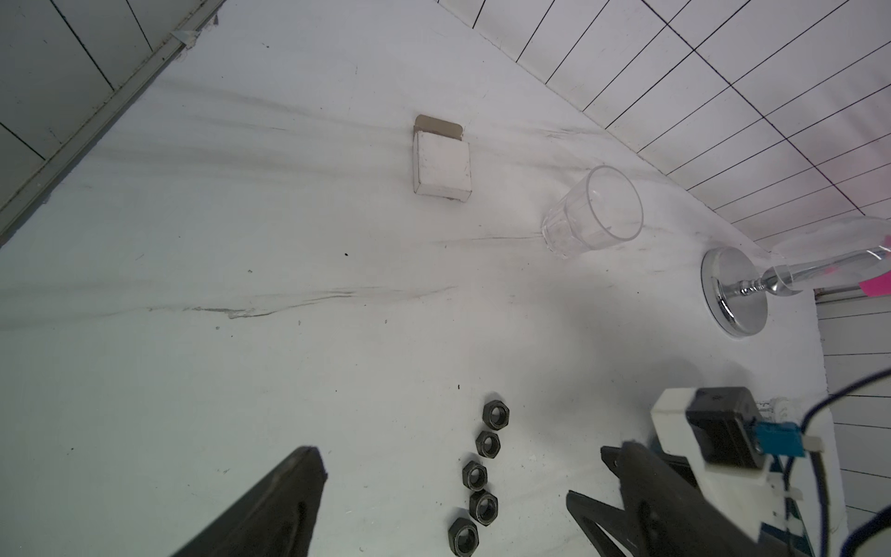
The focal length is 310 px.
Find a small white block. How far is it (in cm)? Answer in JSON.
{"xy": [441, 153], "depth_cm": 34.3}
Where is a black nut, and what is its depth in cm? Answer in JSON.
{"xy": [462, 532], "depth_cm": 28.0}
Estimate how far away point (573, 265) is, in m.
0.413
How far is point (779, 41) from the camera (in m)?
0.378
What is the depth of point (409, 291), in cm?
31.2
